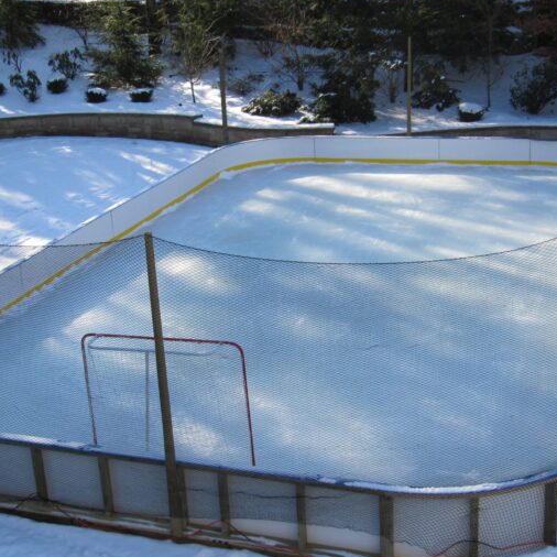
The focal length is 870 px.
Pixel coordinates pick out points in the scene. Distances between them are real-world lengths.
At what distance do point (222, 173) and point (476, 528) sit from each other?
997 centimetres

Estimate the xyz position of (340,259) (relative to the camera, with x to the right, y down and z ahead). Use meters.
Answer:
(0.70, -0.22, 9.80)

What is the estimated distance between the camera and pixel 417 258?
975 cm

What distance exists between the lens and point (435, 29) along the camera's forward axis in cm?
2023

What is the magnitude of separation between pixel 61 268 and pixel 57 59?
44.7 feet

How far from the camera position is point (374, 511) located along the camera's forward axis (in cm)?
530

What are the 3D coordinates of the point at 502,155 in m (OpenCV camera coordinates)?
(3.65, -2.00, 14.26)

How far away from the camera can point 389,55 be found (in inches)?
786

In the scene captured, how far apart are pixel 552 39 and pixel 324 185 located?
31.6 feet

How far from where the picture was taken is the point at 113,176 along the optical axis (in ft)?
48.3

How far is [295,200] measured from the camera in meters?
12.6

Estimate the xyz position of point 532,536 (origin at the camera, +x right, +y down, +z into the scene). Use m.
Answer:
(1.55, 1.58, 5.41)

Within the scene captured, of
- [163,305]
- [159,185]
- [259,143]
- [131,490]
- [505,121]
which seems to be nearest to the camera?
[131,490]

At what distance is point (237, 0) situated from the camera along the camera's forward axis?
70.3 ft

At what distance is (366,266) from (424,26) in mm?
15051

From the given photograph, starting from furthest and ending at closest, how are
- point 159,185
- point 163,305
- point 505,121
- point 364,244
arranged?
point 505,121
point 159,185
point 364,244
point 163,305

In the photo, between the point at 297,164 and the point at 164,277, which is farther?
the point at 297,164

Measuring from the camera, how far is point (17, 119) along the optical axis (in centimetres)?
1741

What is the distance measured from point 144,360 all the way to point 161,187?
614 centimetres

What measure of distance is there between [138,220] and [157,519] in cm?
648

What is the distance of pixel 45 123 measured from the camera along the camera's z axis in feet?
57.8

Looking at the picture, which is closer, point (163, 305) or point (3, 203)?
point (163, 305)

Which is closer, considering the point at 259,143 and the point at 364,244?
the point at 364,244
